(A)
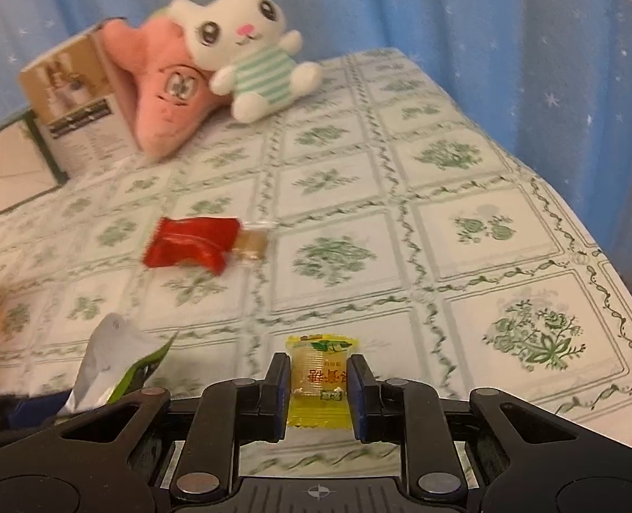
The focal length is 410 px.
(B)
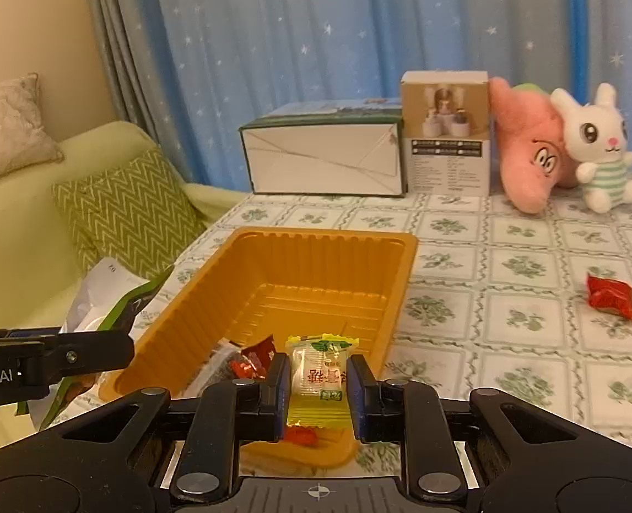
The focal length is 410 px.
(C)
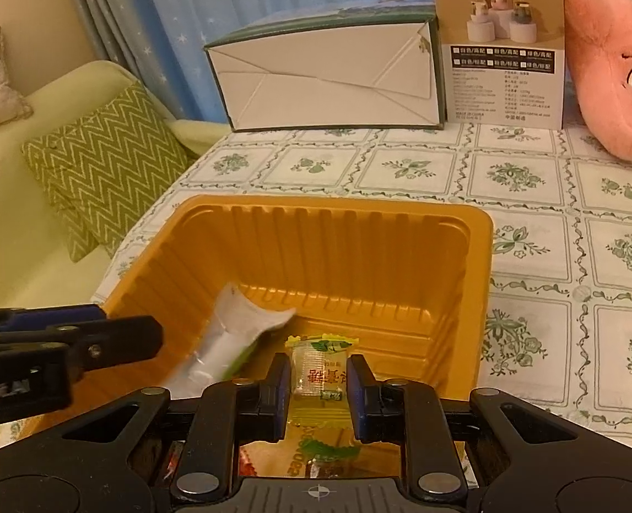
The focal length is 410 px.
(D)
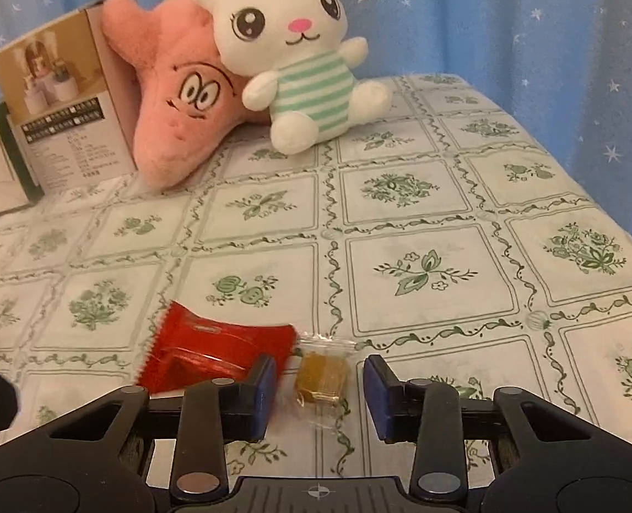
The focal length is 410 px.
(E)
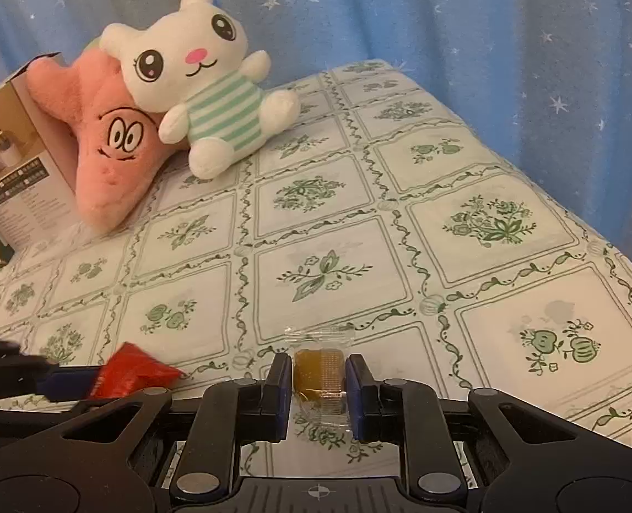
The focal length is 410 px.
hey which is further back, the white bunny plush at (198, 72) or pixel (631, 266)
The white bunny plush at (198, 72).
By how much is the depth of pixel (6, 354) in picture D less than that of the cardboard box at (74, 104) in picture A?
23.6 centimetres.
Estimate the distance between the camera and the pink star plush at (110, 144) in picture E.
Approximately 35.8 centimetres.
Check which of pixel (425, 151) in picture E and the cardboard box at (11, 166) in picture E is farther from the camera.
The cardboard box at (11, 166) in picture E.
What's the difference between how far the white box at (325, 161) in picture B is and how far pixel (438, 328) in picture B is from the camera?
Approximately 26.5 centimetres.
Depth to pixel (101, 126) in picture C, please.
Approximately 96.4 centimetres.
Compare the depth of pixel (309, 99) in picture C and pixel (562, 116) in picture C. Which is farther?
Pixel (309, 99) in picture C.
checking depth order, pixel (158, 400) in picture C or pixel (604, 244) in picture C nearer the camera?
Pixel (158, 400) in picture C.
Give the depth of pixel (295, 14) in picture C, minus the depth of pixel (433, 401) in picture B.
39.5 centimetres.
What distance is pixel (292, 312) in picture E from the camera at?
Approximately 22.1 centimetres.
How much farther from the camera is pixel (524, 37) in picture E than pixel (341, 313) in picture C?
22.0 centimetres.
